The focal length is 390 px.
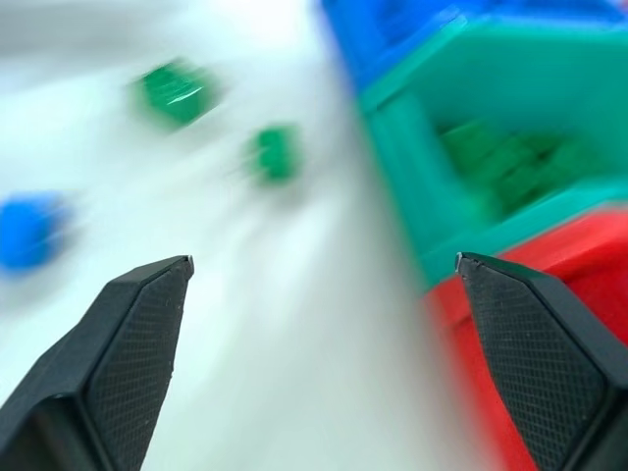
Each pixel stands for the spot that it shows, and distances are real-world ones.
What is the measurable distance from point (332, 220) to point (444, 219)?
2.51 inches

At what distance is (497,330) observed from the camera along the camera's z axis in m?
0.084

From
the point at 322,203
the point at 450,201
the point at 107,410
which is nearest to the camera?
the point at 107,410

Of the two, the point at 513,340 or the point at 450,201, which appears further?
the point at 450,201

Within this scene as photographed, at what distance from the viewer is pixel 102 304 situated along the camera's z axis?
6.9 cm

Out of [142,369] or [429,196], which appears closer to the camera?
[142,369]

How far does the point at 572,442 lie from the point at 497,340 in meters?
0.025

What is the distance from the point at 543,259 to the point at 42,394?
14.2 centimetres

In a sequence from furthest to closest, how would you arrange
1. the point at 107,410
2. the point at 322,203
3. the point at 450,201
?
the point at 322,203
the point at 450,201
the point at 107,410

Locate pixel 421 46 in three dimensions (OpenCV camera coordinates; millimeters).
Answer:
(59, -98, 201)

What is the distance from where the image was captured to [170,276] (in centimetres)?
8.8

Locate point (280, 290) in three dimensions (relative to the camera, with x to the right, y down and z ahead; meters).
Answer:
(-0.014, 0.028, 0.188)

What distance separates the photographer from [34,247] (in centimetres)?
17.3

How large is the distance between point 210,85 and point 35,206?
0.140 m

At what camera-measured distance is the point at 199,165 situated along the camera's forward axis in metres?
0.226

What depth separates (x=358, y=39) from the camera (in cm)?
25.2

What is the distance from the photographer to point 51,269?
0.576 feet

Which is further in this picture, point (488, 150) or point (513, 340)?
point (488, 150)

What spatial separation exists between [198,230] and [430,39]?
0.505 ft

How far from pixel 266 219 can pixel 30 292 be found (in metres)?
0.113

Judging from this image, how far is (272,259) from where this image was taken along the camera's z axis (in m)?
0.198

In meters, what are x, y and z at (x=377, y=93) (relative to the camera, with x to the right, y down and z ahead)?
(0.039, -0.081, 0.223)

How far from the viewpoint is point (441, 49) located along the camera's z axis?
0.628 feet
